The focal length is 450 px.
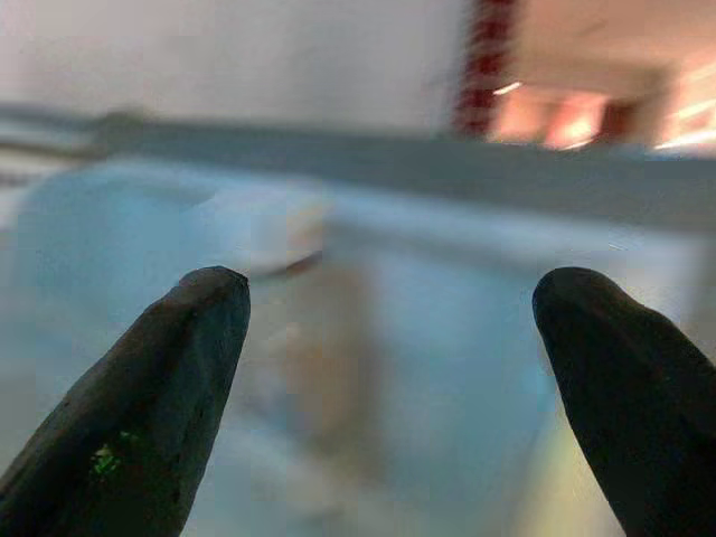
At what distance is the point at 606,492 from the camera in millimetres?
75

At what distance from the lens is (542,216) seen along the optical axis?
0.156 metres

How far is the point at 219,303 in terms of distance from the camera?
3.25 inches

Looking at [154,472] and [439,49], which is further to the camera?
[439,49]

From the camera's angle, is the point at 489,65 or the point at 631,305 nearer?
the point at 631,305

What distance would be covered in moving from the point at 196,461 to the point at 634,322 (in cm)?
7.3

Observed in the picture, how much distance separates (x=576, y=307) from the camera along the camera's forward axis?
83 millimetres

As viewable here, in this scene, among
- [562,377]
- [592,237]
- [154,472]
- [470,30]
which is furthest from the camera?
[470,30]

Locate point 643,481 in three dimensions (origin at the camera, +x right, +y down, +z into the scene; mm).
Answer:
(42, 32, 66)

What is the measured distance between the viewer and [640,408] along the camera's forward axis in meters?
0.066

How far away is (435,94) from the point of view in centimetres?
90.1

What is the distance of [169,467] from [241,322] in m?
0.037

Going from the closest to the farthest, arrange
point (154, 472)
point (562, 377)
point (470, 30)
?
point (154, 472)
point (562, 377)
point (470, 30)

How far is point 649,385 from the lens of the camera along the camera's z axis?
6.4cm

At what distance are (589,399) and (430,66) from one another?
3.016 feet

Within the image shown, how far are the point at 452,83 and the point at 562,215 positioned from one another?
0.822 meters

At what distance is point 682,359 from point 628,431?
1.4cm

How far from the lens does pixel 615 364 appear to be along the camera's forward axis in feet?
0.236

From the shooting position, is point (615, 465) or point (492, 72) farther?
point (492, 72)

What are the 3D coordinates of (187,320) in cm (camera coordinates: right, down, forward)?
(-2.7, 0.9, 7.1)

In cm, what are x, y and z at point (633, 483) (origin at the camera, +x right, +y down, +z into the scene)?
(4.2, 3.3, 6.9)

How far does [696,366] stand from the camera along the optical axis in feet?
0.208

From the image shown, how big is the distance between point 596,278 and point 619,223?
6.6 cm
